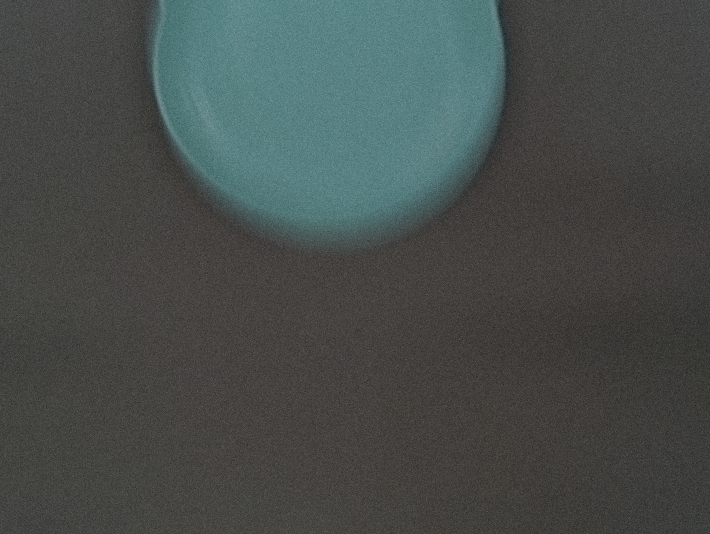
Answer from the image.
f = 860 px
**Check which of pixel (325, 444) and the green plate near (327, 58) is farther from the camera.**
pixel (325, 444)

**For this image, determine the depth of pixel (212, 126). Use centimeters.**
about 50.6cm

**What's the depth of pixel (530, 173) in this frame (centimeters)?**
about 52.2cm

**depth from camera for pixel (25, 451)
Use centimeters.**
about 58.3cm

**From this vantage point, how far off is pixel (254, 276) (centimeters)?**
about 54.4cm

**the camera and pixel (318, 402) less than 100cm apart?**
yep

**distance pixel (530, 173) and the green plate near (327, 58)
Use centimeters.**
about 14.2cm

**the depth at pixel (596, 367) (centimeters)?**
about 55.9cm

